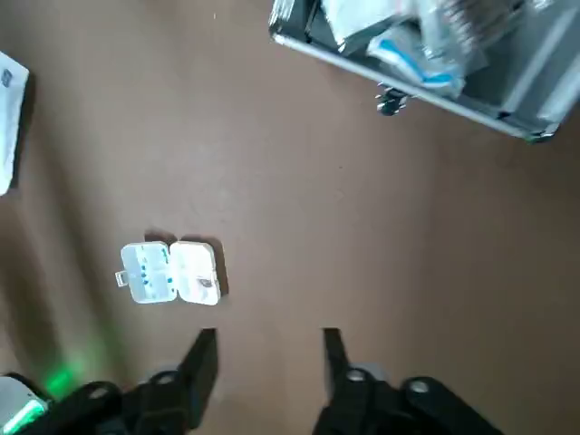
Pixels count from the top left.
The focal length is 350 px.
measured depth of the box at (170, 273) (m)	0.58
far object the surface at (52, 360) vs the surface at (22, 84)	surface at (52, 360)
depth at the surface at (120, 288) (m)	0.66
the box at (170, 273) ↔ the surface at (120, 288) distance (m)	0.15
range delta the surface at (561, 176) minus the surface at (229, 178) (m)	-0.12
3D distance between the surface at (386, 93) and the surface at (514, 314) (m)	0.35
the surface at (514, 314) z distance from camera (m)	0.46
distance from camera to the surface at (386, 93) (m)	0.31
